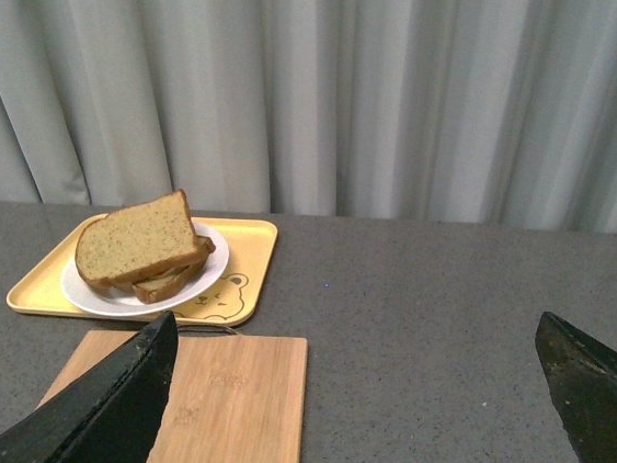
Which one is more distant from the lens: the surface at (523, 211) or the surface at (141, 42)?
the surface at (523, 211)
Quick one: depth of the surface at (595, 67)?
That's 57.2 cm.
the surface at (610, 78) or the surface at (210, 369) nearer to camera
Going with the surface at (210, 369).
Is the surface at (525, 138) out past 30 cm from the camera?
yes
